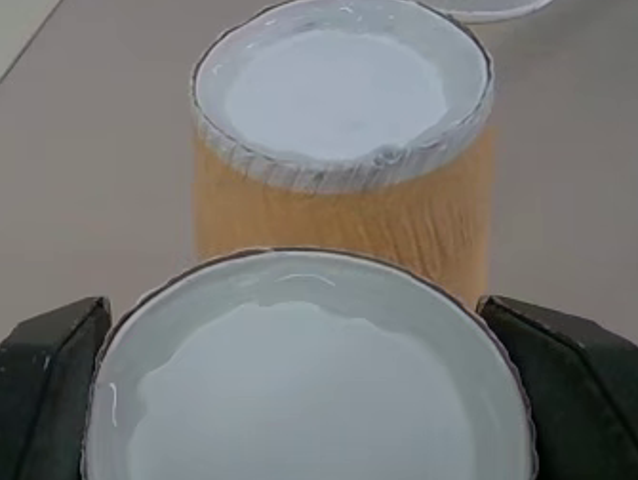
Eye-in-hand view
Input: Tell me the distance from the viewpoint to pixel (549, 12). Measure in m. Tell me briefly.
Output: Close to 0.298 m.
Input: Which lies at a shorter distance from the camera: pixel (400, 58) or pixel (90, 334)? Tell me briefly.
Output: pixel (90, 334)
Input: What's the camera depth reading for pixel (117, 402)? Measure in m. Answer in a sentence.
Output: Pixel (117, 402) sits about 0.082 m away.
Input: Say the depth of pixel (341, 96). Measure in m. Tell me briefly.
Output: Somewhere near 0.135 m.
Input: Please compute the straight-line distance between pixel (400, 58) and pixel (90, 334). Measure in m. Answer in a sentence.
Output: It comes to 0.080 m.
